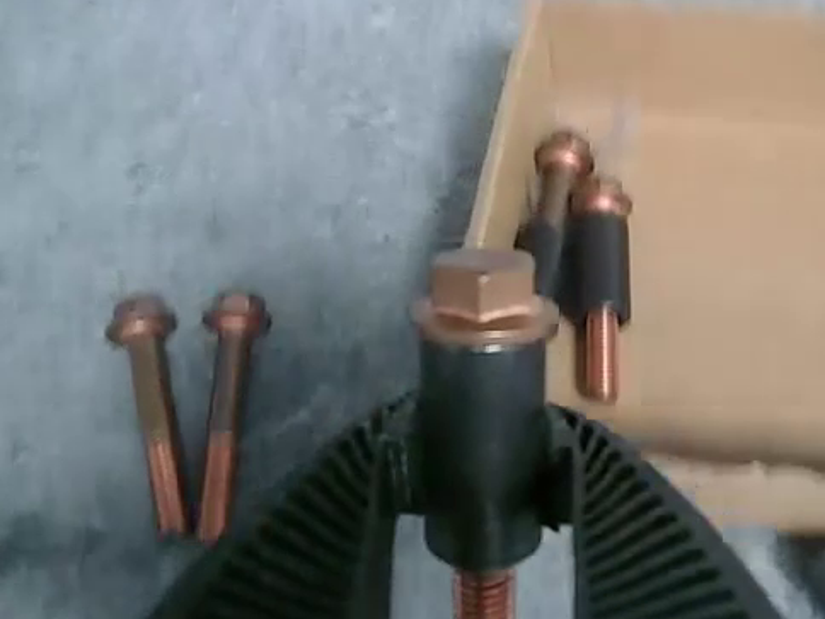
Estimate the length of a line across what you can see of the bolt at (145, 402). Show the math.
Real size ≈ 6.4 cm
Endpoints: (138, 295), (151, 492)
Size in the image = √((151 − 138)² + (492 − 295)²) = 197 px
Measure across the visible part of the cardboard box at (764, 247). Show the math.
Real size ≈ 16.2 cm
Endpoints: (752, 523), (776, 13)
Size in the image = √((776 − 752)² + (523 − 13)²) = 511 px
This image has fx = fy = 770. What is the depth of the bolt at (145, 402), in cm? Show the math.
Depth = focal length × real size ÷ size in the image = 770 × 6.4 ÷ 197 = 25.0 cm
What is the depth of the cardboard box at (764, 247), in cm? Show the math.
Depth = focal length × real size ÷ size in the image = 770 × 16.2 ÷ 511 = 24.4 cm
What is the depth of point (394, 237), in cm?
27.7
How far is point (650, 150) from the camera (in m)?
0.29
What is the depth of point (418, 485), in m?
0.11
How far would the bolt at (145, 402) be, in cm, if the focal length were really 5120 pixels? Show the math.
Depth = focal length × real size ÷ size in the image = 5120 × 6.4 ÷ 197 = 166.3 cm
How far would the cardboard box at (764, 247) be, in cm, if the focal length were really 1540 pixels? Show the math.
Depth = focal length × real size ÷ size in the image = 1540 × 16.2 ÷ 511 = 48.8 cm
